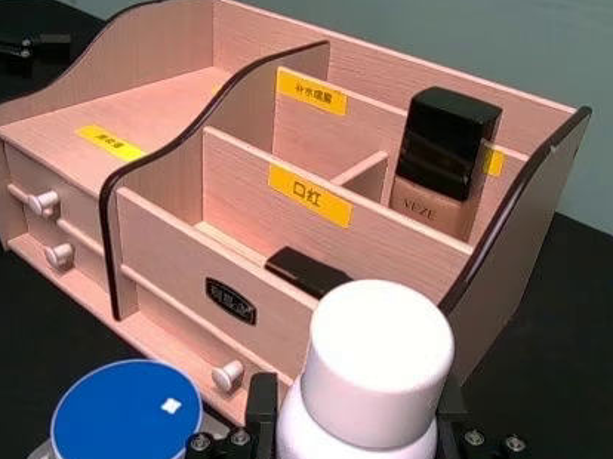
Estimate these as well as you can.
Prompt: how wide would u say the cap at (381, 353) is
Reply in plain English.
Response: To grasp the cap at (381, 353), the gripper must open about 0.031 meters.

Prompt: What's the range from the camera to the cap at (381, 353)? Reply in plain English.
Response: Along the camera's viewing axis, the cap at (381, 353) is 0.131 meters out.

